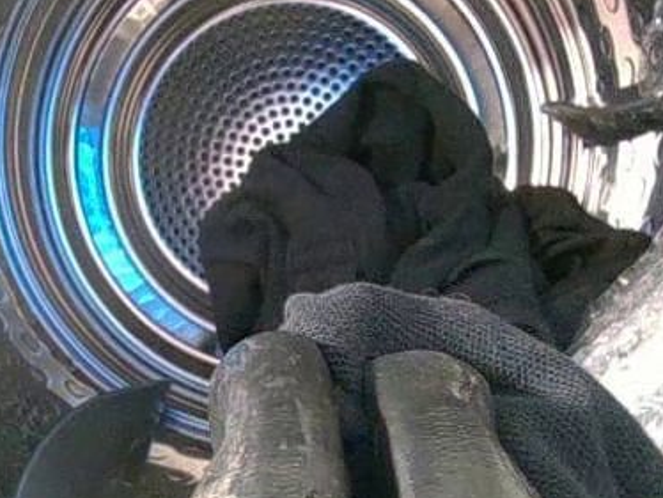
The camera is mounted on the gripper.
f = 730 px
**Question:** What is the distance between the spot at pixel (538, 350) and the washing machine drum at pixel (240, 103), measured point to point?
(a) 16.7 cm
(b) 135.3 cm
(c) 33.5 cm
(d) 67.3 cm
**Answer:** (d)

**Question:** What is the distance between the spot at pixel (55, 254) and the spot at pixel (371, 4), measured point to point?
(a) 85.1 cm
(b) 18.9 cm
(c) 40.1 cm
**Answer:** (c)

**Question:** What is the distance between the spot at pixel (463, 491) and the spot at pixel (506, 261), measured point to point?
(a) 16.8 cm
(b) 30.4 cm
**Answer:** (b)

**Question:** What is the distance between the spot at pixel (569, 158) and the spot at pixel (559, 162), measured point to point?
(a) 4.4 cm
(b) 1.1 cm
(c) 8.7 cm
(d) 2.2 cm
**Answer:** (b)

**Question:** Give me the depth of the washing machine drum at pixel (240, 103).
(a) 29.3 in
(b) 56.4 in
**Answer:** (a)

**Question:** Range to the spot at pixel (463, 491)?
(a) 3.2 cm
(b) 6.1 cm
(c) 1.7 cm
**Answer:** (b)

